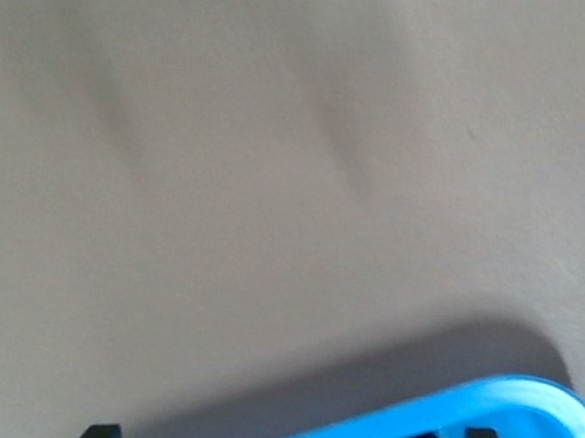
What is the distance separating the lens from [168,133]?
271 millimetres

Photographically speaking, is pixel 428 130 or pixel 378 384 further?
pixel 378 384

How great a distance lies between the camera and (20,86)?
276 millimetres

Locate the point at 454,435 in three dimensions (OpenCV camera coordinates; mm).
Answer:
(72, 97, 279)

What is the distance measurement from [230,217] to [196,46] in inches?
2.82

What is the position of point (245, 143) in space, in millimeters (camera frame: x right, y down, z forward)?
(-19, -31, 266)

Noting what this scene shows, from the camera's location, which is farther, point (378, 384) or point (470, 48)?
point (378, 384)

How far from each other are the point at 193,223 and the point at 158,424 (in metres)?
0.103

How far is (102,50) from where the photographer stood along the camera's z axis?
0.266m

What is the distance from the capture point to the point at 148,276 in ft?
0.950

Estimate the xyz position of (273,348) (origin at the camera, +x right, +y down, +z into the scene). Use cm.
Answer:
(-0.8, 5.9, 28.9)

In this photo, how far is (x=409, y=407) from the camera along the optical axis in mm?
249

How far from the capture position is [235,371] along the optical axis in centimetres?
29.5

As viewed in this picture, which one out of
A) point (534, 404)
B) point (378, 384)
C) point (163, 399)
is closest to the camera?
point (534, 404)

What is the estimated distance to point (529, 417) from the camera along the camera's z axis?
0.270 m

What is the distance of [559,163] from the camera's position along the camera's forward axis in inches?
9.71

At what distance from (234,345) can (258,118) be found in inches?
4.08

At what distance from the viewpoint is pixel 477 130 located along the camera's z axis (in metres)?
0.249

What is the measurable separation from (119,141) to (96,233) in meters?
0.044

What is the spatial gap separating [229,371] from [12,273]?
110 mm

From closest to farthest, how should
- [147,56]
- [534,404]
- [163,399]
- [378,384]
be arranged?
1. [534,404]
2. [147,56]
3. [378,384]
4. [163,399]

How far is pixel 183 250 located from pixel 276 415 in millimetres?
89

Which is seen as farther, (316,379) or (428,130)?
(316,379)
